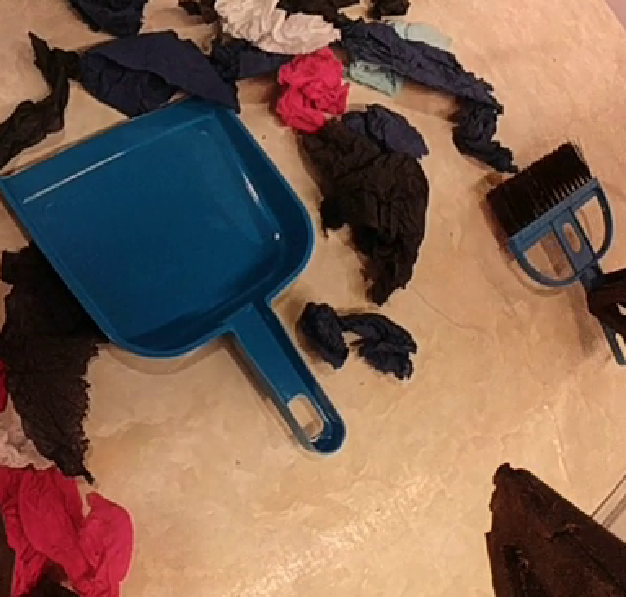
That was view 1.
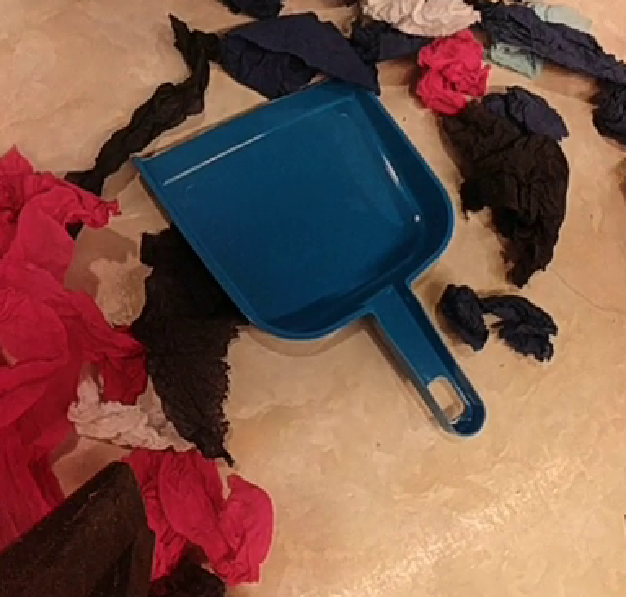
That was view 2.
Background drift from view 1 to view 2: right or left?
right

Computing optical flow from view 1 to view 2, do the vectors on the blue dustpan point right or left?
right

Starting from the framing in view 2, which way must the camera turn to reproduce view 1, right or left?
right

